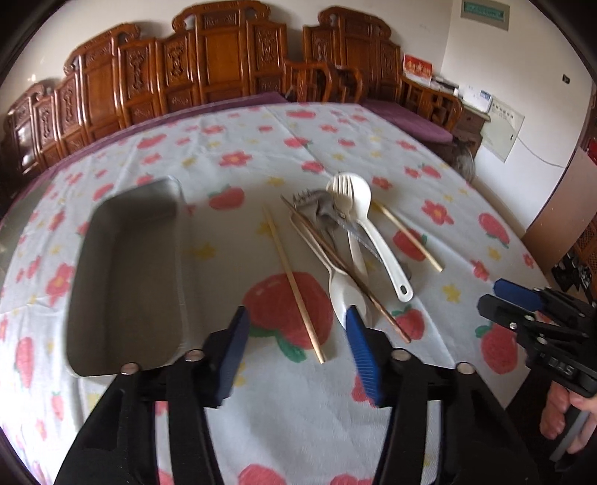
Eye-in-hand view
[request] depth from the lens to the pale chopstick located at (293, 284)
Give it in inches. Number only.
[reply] 8.3
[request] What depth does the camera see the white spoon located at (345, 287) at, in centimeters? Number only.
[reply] 19.4
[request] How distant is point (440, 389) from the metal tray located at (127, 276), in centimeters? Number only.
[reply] 27.8
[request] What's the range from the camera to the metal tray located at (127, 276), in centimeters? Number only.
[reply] 20.0
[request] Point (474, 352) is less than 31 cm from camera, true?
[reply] Yes.
